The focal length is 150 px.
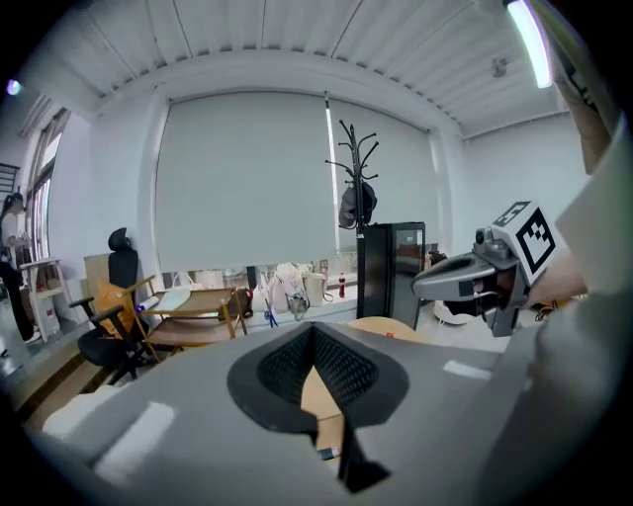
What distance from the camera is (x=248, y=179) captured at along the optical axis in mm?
1215

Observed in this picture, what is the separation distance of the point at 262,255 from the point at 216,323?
68.3 centimetres

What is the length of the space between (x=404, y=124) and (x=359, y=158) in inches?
67.69

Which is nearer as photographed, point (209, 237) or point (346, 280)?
point (209, 237)

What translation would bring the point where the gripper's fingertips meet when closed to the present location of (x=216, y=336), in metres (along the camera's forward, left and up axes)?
(0.658, 0.627, -0.498)

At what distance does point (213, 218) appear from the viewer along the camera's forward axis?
3.831 ft

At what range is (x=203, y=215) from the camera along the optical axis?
1140 mm

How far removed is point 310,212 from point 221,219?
0.817m

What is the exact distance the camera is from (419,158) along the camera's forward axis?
1.711 m

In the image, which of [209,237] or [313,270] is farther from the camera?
[313,270]

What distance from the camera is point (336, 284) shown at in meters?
1.656

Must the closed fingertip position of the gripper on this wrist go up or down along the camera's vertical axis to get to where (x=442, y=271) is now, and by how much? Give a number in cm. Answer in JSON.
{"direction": "up", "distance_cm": 2.5}

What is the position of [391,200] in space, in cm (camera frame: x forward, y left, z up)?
(160.8, -91.3, 58.8)

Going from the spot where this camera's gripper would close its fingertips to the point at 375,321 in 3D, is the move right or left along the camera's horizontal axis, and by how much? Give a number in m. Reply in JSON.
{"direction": "right", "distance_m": 0.396}

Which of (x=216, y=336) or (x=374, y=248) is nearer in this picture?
(x=216, y=336)

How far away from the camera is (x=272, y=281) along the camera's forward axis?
132.1 cm

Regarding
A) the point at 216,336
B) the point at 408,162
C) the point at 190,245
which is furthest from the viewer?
the point at 408,162

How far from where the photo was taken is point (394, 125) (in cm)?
154.7

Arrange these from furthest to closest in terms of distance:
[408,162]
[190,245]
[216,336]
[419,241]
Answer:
[408,162] → [190,245] → [419,241] → [216,336]

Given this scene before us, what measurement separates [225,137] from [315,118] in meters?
0.944

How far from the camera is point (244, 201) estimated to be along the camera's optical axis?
48.38 inches

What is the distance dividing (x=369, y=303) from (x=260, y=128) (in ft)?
6.251

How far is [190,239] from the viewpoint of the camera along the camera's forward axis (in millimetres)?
1124

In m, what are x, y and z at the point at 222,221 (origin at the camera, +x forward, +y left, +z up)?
(1.193, 0.815, 0.247)

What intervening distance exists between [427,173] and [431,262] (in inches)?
52.11

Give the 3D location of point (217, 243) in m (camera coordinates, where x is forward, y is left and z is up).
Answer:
(1.199, 0.865, 0.054)

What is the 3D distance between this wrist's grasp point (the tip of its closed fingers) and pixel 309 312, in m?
1.260
